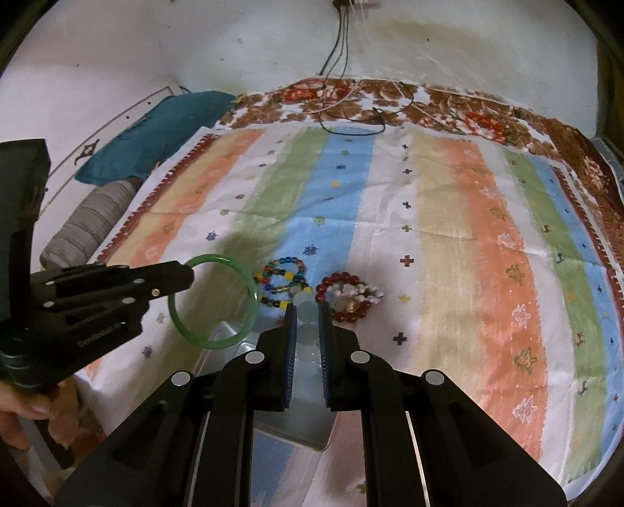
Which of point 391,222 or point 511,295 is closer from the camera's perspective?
point 511,295

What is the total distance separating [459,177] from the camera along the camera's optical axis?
1.393ft

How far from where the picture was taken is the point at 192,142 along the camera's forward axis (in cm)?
71.7

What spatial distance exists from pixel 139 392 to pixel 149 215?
1.416 ft

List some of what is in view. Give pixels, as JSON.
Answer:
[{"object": "pale blue bead bracelet", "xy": [306, 312]}, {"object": "clear box", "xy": [304, 417]}]

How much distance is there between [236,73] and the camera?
82.3cm

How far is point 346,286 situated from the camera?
1.014ft

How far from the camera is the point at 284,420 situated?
0.213 metres

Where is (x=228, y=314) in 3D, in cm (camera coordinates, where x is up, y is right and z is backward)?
(-8.0, -11.2, -30.5)

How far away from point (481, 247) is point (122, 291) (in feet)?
1.390

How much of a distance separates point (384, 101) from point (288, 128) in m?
0.351

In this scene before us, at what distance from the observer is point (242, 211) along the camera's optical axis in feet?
1.441

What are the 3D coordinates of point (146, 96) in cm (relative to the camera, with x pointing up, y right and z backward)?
(76.0, -79.3, -75.3)

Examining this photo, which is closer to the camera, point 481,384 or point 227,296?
point 481,384

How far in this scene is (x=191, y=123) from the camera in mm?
722

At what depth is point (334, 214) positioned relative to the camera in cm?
39.7

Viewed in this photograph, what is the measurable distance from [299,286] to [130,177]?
65.8cm

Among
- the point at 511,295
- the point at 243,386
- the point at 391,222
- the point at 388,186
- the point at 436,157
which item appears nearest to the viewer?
the point at 243,386
